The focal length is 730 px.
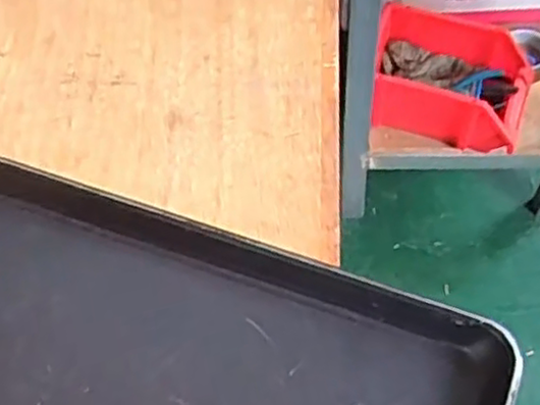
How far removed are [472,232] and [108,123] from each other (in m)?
0.886

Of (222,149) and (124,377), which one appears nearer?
(124,377)

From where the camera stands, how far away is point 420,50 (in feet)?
3.785

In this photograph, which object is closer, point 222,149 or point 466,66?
point 222,149

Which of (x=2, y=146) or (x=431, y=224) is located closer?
(x=2, y=146)

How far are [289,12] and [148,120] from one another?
13.4 cm

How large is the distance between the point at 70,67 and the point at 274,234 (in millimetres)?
195

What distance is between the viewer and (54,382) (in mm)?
398

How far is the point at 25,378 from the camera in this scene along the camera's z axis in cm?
40.1

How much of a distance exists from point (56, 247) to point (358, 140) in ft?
2.386

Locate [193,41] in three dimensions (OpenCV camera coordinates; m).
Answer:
(-0.054, -0.113, 0.531)

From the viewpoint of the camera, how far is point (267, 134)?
0.481m

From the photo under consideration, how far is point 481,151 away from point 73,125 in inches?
30.26

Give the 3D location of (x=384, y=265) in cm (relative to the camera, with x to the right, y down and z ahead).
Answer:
(19.7, 10.8, 124.5)

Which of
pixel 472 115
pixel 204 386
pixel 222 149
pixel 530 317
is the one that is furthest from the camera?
pixel 530 317

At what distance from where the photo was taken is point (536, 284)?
1225mm

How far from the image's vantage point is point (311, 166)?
1.529ft

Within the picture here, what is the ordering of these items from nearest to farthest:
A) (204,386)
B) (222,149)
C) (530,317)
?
1. (204,386)
2. (222,149)
3. (530,317)

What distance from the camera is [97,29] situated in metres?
0.540

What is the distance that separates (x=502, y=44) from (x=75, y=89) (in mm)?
761

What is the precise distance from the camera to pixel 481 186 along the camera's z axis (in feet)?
4.310

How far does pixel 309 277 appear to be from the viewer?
414mm

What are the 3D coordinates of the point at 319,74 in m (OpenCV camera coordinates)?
(0.034, -0.086, 0.505)
